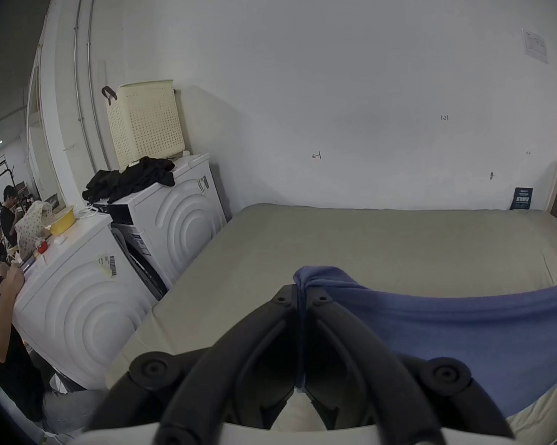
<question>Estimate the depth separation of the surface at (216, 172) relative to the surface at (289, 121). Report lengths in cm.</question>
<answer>Just about 33.5 cm.</answer>
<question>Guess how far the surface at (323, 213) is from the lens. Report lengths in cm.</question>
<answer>It's about 101.2 cm away.</answer>
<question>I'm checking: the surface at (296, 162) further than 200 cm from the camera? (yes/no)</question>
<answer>No.</answer>
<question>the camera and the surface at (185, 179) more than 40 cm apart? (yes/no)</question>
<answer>Yes.</answer>
